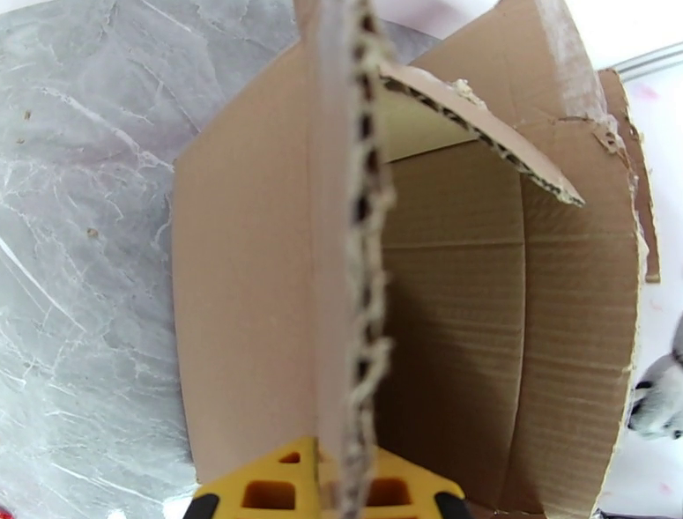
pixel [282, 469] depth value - 6.9 cm
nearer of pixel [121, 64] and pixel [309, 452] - Pixel [309, 452]
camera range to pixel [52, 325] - 19.3 cm
